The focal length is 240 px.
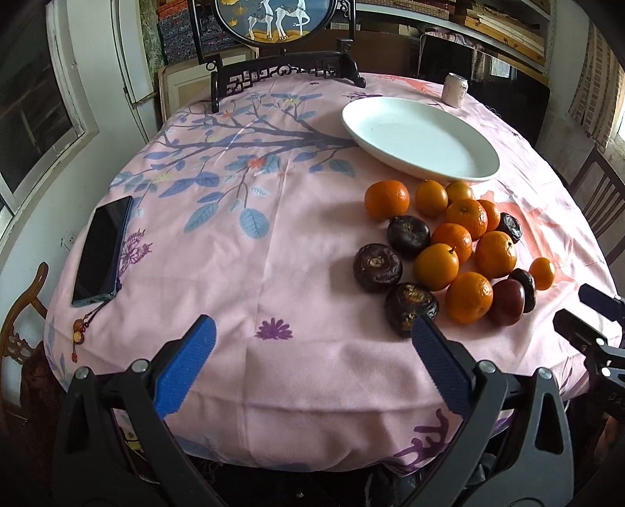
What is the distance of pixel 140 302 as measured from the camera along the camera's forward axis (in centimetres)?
17.6

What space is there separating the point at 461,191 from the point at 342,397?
0.227 m

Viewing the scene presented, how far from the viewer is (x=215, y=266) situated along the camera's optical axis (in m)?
0.200

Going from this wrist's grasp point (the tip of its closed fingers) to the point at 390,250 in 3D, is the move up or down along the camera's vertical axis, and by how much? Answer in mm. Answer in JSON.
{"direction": "up", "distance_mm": 32}

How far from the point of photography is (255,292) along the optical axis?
7.31 inches

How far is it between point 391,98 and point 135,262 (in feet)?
1.558

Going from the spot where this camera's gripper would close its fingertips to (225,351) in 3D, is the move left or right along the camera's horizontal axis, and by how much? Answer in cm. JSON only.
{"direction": "left", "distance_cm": 6.2}

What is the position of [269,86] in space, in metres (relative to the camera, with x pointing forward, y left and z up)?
(0.511, 0.111, 0.416)

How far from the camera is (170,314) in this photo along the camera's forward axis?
17.1 cm

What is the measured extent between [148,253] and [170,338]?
105mm

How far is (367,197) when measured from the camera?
21.6cm

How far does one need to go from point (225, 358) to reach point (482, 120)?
674 millimetres

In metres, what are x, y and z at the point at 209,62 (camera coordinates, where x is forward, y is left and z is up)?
(0.396, 0.239, 0.429)

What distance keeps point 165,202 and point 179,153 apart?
0.430 feet

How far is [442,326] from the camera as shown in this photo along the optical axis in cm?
16.1

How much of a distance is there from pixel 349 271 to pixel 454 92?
23.02 inches

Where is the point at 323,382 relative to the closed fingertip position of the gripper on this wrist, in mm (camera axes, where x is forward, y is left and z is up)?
(0, -7, -48)

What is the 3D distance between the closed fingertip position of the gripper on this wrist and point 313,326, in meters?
0.044

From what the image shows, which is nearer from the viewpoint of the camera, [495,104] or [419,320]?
[419,320]

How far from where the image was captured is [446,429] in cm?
10.8

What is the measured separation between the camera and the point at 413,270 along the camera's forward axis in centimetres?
18.1

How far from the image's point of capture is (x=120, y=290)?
18.4cm

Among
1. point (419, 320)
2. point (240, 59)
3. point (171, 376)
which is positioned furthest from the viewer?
point (240, 59)

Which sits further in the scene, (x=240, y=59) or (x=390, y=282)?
(x=240, y=59)

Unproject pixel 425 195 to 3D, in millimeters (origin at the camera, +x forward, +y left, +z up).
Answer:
(218, -114, 52)

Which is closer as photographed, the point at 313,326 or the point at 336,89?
the point at 313,326

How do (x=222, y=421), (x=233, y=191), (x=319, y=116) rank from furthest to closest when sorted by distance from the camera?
(x=319, y=116) → (x=233, y=191) → (x=222, y=421)
